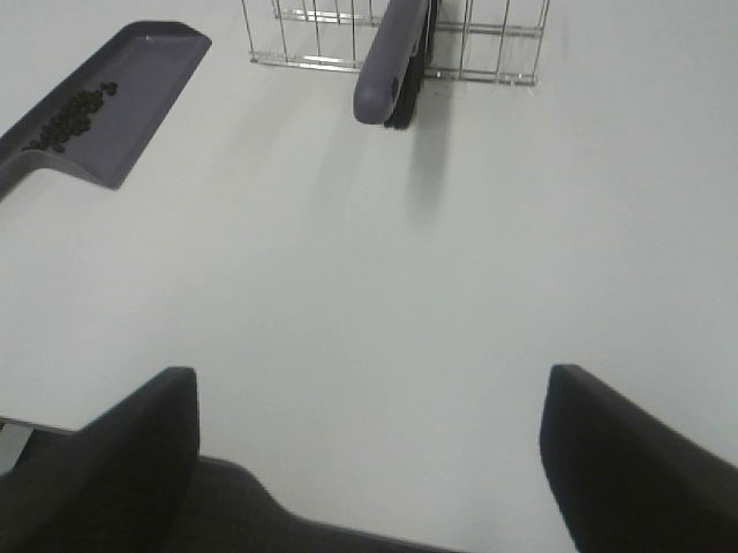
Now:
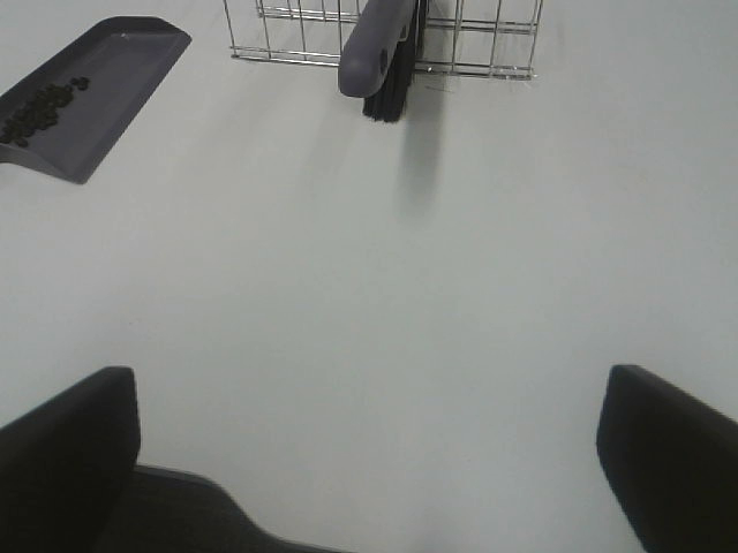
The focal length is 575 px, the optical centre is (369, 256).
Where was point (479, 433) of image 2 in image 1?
[477, 426]
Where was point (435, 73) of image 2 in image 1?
[443, 79]
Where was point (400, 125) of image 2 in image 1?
[410, 131]
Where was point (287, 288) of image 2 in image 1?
[306, 291]
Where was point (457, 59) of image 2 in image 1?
[464, 65]
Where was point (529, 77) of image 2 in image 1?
[533, 84]
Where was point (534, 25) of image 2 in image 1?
[540, 30]
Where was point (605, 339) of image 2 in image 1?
[594, 341]
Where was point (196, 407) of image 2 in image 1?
[227, 399]
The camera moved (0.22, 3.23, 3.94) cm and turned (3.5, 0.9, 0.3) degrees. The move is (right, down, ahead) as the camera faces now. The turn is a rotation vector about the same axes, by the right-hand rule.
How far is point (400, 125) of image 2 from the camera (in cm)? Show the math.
In image 1: (410, 131)
Lens distortion: small
Corrected for the turn = (410, 131) rotated by (-3.5, -0.9, -0.3) degrees = (400, 167)
Parallax in y = 167 - 125 = 42 px
Pixels from centre = 167 - 256 = -89 px
Depth = (focal length * move down - pixels from centre * move ahead) / parallax = (575 * 3.23 - (-89) * 3.94) / 42 = (1857.25 - (-350.66)) / 42 = 2207.91 / 42 = 52.6 cm
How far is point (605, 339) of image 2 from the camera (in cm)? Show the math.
In image 1: (594, 341)
Lens distortion: small
Corrected for the turn = (594, 341) rotated by (-3.5, -0.9, -0.3) degrees = (587, 375)
Parallax in y = 375 - 339 = 36 px
Pixels from centre = 375 - 256 = 119 px
Depth = (focal length * move down - pixels from centre * move ahead) / parallax = (575 * 3.23 - 119 * 3.94) / 36 = (1857.25 - 468.86) / 36 = 1388.39 / 36 = 38.6 cm
